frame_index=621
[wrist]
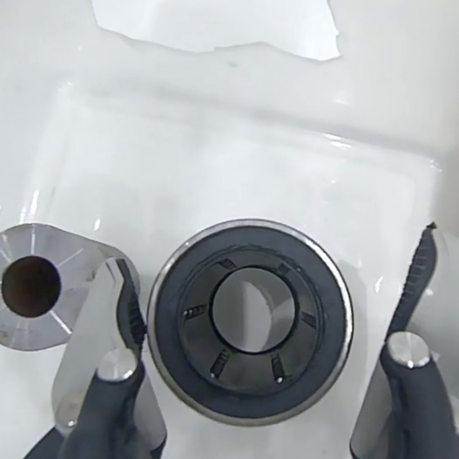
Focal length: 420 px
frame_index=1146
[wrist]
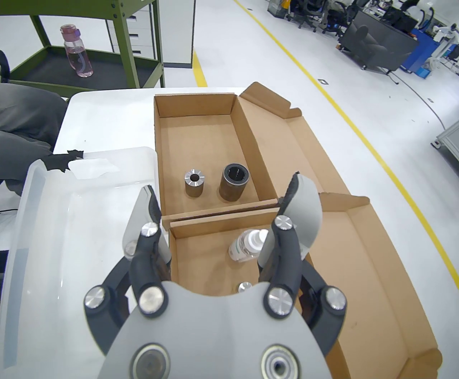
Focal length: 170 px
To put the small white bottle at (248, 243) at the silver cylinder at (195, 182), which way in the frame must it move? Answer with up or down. up
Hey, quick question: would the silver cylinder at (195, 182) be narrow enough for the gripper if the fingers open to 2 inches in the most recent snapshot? yes
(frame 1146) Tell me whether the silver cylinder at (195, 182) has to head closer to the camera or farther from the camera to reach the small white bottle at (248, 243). closer
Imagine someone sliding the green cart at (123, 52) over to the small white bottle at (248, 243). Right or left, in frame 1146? right
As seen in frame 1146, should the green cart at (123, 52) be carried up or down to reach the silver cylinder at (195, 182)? down
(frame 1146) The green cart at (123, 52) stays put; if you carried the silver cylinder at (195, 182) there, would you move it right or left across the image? left
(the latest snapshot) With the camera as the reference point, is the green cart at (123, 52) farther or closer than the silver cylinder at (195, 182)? farther
